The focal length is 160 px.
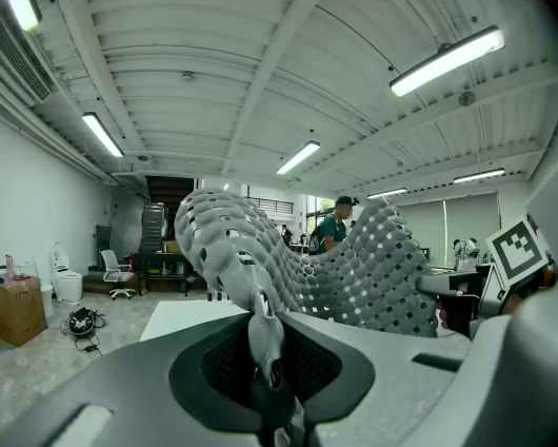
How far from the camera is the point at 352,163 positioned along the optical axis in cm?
329.4

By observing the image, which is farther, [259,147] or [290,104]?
[259,147]

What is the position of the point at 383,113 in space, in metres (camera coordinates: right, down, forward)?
(1.411, -1.500, 1.730)

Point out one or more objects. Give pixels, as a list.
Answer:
- mat (354, 270)

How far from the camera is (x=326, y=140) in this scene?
2554mm

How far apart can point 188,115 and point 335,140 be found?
2.307m

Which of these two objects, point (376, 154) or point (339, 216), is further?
point (376, 154)

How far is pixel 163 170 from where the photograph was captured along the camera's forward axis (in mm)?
3086

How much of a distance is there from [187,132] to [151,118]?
61.8 cm

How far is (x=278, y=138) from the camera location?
8.370 ft

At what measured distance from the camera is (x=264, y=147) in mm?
2800

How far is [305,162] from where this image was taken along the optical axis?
3.386 metres

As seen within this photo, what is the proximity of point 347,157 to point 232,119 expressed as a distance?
6.676 ft

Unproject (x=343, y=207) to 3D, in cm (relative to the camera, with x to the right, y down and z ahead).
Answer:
(76.3, -19.9, 181.7)

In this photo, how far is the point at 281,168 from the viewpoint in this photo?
2979mm

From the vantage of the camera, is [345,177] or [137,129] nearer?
[137,129]

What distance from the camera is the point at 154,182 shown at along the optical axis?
340.5 cm

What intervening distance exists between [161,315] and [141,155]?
8.482 feet
